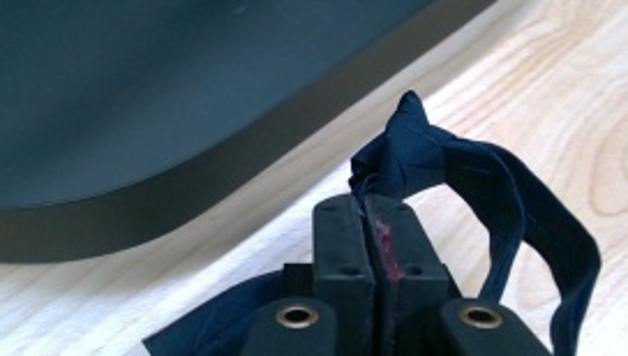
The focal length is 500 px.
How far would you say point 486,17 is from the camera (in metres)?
0.21

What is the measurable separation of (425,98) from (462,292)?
0.239 ft

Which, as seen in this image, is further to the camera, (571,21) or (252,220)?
(571,21)

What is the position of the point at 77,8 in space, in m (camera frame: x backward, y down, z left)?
(-0.182, -0.061, 0.085)

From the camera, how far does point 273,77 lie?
0.573ft

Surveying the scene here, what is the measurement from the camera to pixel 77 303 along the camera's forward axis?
128mm

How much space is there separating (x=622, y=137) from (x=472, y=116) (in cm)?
5.5

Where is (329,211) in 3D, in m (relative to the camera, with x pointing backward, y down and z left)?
(-0.102, 0.007, -0.003)

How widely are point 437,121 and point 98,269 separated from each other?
0.384 ft

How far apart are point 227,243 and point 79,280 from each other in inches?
1.59

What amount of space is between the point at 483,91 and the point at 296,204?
84mm

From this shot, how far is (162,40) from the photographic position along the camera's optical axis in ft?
0.58

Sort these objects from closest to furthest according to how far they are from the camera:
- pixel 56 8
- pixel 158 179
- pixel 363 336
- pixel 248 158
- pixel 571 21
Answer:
pixel 363 336
pixel 158 179
pixel 248 158
pixel 56 8
pixel 571 21

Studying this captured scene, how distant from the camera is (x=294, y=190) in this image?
154mm

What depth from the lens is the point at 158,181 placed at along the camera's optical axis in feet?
0.39

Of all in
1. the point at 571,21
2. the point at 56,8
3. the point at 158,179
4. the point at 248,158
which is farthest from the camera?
the point at 571,21

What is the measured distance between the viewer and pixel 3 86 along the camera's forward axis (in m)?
0.16

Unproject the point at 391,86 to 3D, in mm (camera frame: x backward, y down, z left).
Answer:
(-180, -32, -27)

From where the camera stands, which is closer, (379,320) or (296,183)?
(379,320)

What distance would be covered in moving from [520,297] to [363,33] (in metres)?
0.11

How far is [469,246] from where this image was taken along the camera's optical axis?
5.87 inches

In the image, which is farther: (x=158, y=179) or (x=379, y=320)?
(x=158, y=179)

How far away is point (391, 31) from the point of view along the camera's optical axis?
0.15 metres
